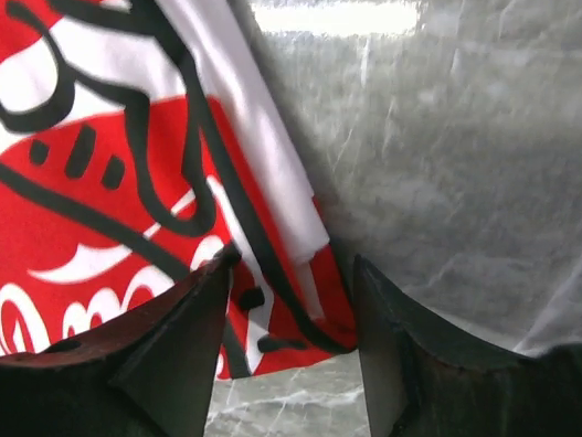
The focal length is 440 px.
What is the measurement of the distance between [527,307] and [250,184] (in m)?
0.093

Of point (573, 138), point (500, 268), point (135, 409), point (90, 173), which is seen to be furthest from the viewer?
point (90, 173)

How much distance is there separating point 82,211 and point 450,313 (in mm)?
133

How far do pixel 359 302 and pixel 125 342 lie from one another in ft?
0.236

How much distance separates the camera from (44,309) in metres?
0.177

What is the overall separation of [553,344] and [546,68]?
0.272 feet

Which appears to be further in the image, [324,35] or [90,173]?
[90,173]

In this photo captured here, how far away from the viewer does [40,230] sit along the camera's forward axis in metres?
0.165

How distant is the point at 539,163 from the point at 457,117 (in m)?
0.025

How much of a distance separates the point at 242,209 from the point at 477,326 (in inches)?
3.34

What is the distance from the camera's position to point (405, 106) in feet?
0.399

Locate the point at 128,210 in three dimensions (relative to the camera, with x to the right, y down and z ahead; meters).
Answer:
(-0.056, -0.003, 0.152)

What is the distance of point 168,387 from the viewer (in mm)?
88

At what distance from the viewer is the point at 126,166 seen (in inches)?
5.75

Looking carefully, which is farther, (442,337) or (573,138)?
(573,138)

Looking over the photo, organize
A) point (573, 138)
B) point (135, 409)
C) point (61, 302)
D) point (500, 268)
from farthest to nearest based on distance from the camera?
point (61, 302), point (500, 268), point (573, 138), point (135, 409)

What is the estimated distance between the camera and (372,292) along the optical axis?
0.362 feet

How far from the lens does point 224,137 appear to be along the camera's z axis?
0.432ft

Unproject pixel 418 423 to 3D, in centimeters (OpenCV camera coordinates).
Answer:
(1.9, 3.0, 6.3)

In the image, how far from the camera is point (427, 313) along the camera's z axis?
96 millimetres

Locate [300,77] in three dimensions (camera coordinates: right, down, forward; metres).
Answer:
(0.003, -0.043, 0.132)

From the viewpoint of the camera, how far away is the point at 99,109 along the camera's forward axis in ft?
0.462

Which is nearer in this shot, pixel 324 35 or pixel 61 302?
pixel 324 35
